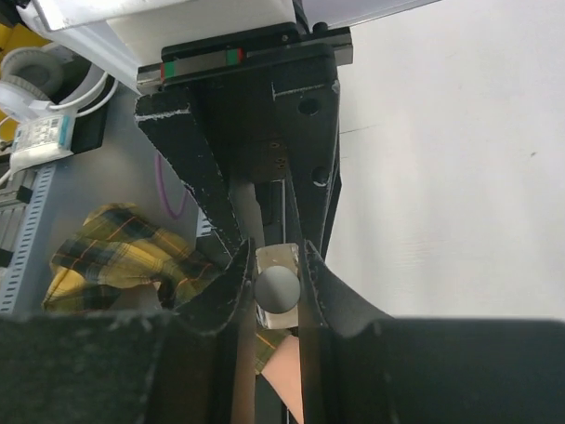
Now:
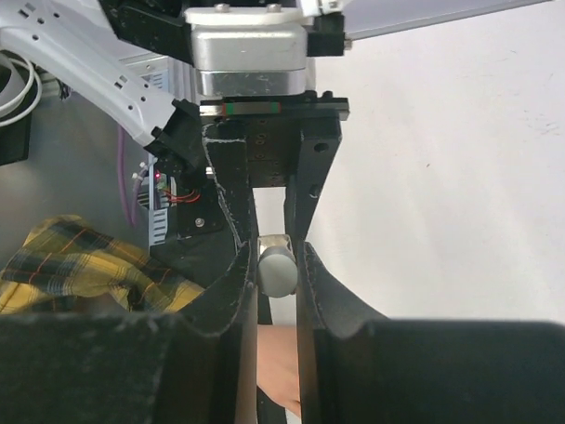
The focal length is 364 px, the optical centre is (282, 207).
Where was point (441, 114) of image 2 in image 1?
[562, 84]
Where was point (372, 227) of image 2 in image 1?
[447, 231]
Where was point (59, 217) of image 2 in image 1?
[115, 203]
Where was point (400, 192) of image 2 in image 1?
[491, 187]
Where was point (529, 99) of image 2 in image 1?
out of view
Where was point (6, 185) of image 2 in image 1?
[84, 171]
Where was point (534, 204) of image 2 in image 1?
out of view
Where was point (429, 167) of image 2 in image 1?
[536, 156]
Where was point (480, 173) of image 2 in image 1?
out of view
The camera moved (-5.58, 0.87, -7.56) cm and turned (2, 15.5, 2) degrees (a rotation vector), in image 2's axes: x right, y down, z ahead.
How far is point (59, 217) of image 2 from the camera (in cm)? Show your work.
Match in image 1: (115, 203)
Lens distortion: small
Corrected for the turn = (115, 203) rotated by (-2, -15.5, -2) degrees = (-25, 225)
Parallax in x = -25 - 59 = -84 px
Pixels from centre = -25 - 282 = -307 px
Depth = (focal length × move right - pixels from centre × move ahead) / parallax = (364 × (-5.58) - (-307) × (-7.56)) / (-84) = (-2031.12 - 2320.92) / (-84) = -4352.04 / (-84) = 51.8 cm
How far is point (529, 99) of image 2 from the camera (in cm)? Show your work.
Match in image 1: out of view, so can't triangulate
Depth ≈ 59.2 cm
